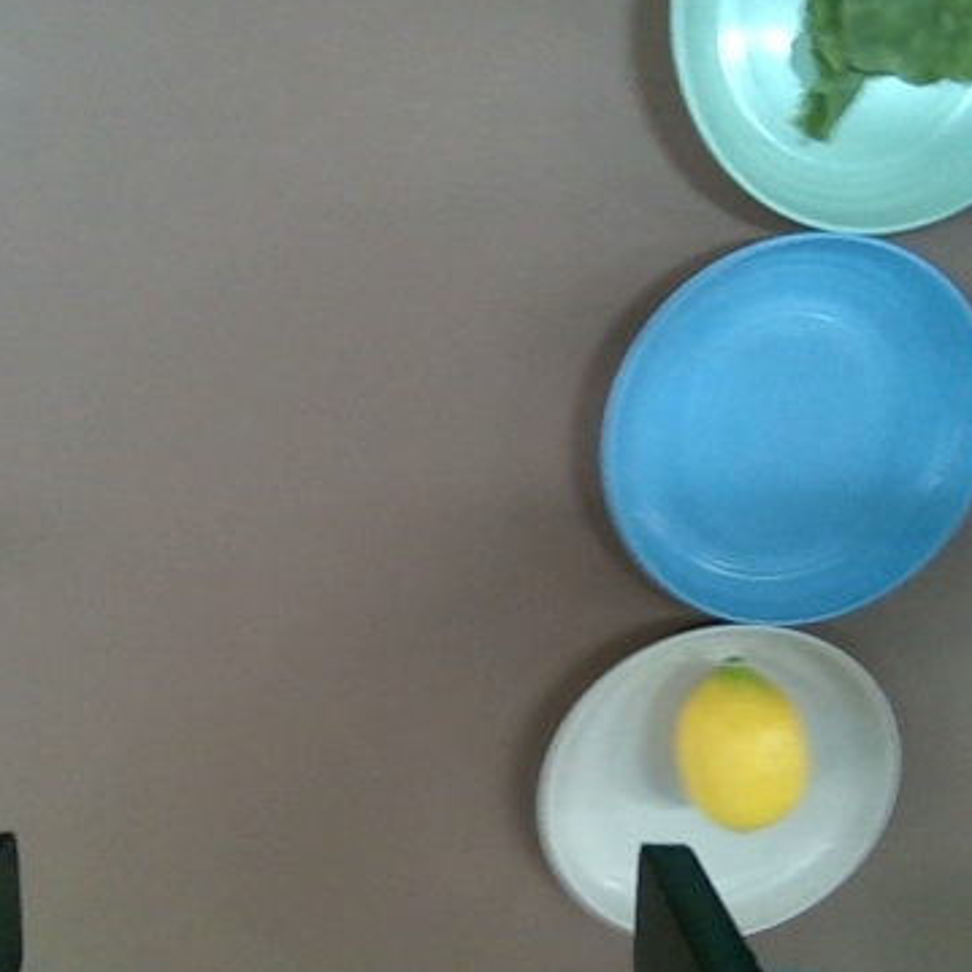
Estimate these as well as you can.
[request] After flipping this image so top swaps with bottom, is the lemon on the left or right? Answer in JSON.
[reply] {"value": "right"}
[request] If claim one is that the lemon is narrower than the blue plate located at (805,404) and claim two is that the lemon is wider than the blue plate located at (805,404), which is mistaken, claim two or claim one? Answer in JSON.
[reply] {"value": "claim two"}
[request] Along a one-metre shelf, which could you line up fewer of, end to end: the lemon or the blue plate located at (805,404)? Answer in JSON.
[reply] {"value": "the blue plate"}
